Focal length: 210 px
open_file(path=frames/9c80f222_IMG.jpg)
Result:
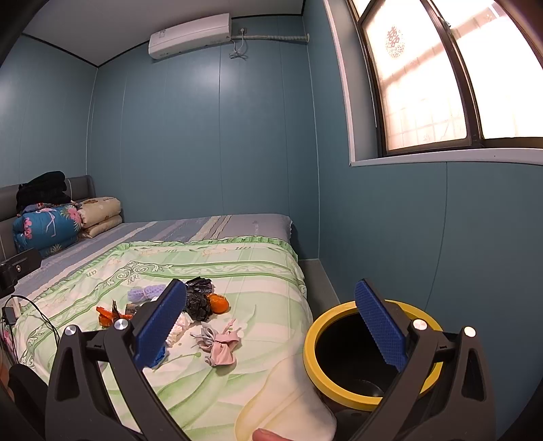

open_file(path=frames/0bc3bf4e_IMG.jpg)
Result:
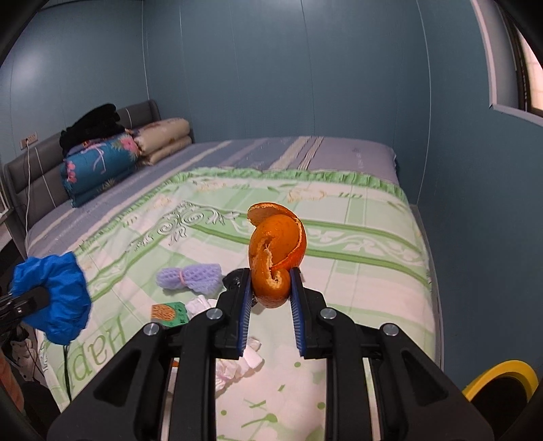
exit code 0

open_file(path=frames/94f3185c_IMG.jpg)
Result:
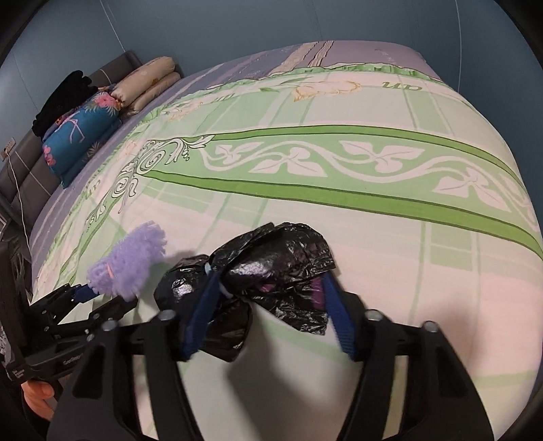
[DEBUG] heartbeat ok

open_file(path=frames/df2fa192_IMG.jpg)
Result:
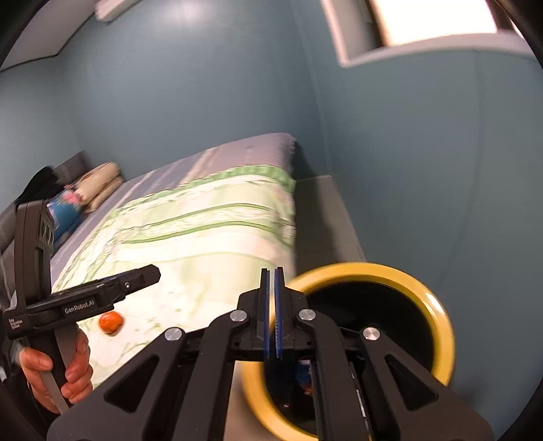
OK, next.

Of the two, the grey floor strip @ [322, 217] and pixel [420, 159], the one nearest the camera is pixel [420, 159].
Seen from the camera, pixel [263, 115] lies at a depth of 1475 millimetres.
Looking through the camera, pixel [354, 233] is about 1111 millimetres away.
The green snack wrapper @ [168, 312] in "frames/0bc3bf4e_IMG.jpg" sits 274 millimetres from the camera.
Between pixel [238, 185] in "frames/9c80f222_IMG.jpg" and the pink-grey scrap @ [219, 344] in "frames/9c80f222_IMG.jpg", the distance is 1612 millimetres.
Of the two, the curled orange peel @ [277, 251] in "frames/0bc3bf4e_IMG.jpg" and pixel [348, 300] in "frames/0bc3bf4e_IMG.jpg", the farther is pixel [348, 300] in "frames/0bc3bf4e_IMG.jpg".
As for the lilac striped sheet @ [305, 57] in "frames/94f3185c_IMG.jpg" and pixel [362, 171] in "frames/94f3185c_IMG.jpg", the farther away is the lilac striped sheet @ [305, 57] in "frames/94f3185c_IMG.jpg".
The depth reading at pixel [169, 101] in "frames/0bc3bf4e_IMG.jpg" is 1762 millimetres.
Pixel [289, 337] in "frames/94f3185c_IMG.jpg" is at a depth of 109 millimetres.
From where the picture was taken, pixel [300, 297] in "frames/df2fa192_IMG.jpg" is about 98 millimetres away.
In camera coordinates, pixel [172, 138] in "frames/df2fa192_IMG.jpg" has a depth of 1601 millimetres.
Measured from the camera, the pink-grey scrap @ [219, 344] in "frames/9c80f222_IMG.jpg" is 310 millimetres away.
